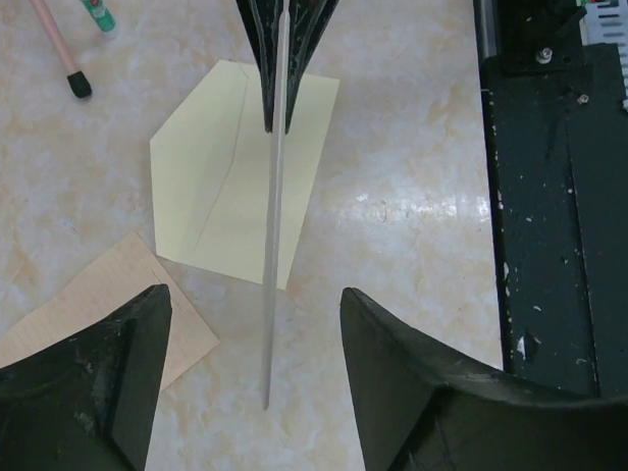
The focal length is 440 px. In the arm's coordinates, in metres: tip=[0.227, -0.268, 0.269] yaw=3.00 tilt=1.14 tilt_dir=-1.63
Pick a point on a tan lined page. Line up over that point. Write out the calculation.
Tan lined page: at (125, 270)
Where the gripper would land: (305, 337)
Gap right in the image ≈ -0.170 m
Gap up in the image ≈ 0.065 m
Image right, in the arm's axes = (cos(yaw), sin(yaw)) = (cos(3.00), sin(3.00)) = (-0.990, 0.141)
Image up, in the arm's axes = (-sin(yaw), cos(yaw)) = (-0.141, -0.990)
Move = gap right × image right + gap up × image up = -0.170 × (-0.990, 0.141) + 0.065 × (-0.141, -0.990) = (0.159, -0.088) m
New position = tip + move = (0.227, -0.268) + (0.159, -0.088) = (0.386, -0.356) m
Length of the move = √(0.159² + (-0.088)²) = 0.182 m
Already lined up (within 0.02 m)? 0.182 ≥ 0.02, so no
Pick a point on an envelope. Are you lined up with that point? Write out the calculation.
Envelope: at (213, 140)
Where the gripper would land: (305, 337)
Gap right in the image ≈ -0.086 m
Gap up in the image ≈ 0.196 m
Image right, in the arm's axes = (cos(yaw), sin(yaw)) = (cos(3.00), sin(3.00)) = (-0.990, 0.141)
Image up, in the arm's axes = (-sin(yaw), cos(yaw)) = (-0.141, -0.990)
Move = gap right × image right + gap up × image up = -0.086 × (-0.990, 0.141) + 0.196 × (-0.141, -0.990) = (0.058, -0.206) m
New position = tip + move = (0.227, -0.268) + (0.058, -0.206) = (0.285, -0.474) m
Length of the move = √(0.058² + (-0.206)²) = 0.214 m
Lined up (within 0.02 m)? 0.214 ≥ 0.02, so no
